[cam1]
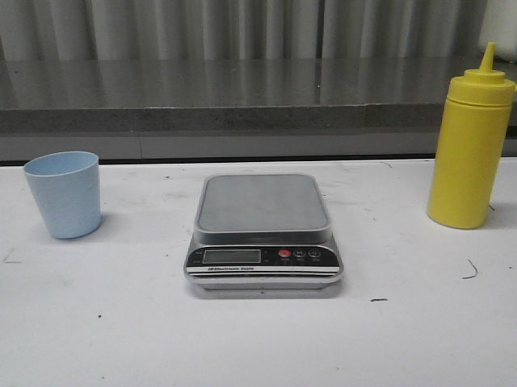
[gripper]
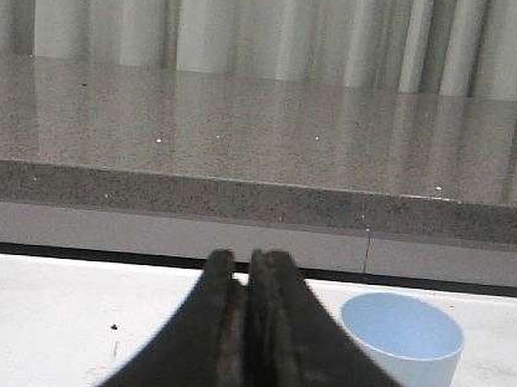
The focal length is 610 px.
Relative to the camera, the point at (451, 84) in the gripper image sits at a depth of 117.2 centimeters.
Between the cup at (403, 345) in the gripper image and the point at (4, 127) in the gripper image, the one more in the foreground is the cup at (403, 345) in the gripper image.
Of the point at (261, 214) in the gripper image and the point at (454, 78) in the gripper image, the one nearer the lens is the point at (261, 214) in the gripper image.
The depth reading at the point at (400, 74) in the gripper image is 118.4 centimeters.
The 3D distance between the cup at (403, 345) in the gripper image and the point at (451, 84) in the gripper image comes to 85.7 centimeters.
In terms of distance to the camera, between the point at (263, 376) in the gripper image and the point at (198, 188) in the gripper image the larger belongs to the point at (198, 188) in the gripper image.
